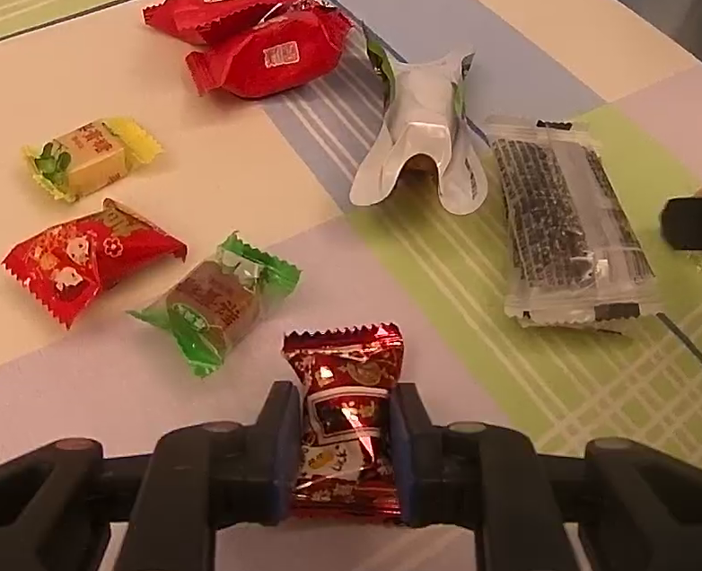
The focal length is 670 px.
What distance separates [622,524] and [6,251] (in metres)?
0.193

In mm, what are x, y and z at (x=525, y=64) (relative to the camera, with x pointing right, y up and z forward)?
(83, 104, 298)

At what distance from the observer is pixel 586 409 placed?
7.34 inches

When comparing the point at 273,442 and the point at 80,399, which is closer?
the point at 273,442

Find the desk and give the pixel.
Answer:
(546, 45)

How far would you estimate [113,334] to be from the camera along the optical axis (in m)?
0.184

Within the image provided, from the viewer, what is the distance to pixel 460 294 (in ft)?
0.685

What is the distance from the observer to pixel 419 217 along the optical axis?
0.745 feet

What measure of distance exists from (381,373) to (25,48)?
22.3 cm

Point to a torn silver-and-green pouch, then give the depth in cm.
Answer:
(425, 135), 21.8 cm

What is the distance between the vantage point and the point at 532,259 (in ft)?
0.652

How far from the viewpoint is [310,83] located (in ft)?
0.876

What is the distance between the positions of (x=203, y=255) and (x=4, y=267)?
0.065 m

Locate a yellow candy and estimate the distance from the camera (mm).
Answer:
[92,157], 211 mm

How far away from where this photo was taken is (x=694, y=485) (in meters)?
0.081

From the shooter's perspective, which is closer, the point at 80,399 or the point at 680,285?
the point at 80,399

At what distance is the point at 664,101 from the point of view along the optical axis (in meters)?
0.295

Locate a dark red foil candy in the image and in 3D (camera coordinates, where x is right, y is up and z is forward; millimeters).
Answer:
(346, 386), at (-1, -24, 157)

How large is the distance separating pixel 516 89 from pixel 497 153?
7.1 centimetres

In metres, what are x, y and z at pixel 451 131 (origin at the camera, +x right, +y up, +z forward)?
(0.035, 0.053, 0.225)

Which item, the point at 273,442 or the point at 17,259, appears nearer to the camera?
the point at 273,442
